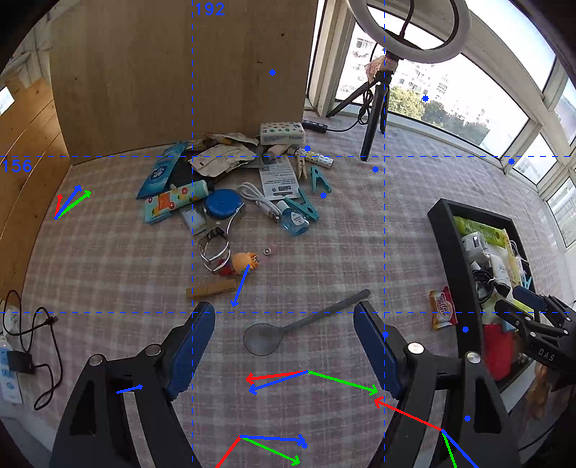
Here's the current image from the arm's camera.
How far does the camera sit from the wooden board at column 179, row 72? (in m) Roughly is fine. about 0.26m
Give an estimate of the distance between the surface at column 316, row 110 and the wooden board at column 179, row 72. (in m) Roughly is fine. about 0.32m
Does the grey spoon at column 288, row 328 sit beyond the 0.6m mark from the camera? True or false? false
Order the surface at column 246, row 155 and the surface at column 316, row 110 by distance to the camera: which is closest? the surface at column 246, row 155
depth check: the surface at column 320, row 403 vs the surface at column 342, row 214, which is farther the surface at column 342, row 214
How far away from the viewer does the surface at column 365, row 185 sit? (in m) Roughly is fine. about 0.36m
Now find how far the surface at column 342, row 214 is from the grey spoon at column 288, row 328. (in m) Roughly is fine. about 0.18m
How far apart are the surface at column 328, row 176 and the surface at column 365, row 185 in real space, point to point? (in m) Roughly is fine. about 0.07m
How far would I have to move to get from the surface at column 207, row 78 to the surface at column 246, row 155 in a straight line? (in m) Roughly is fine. about 0.16m
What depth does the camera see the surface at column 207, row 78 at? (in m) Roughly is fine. about 0.28m
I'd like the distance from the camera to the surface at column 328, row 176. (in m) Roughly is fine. about 0.36m
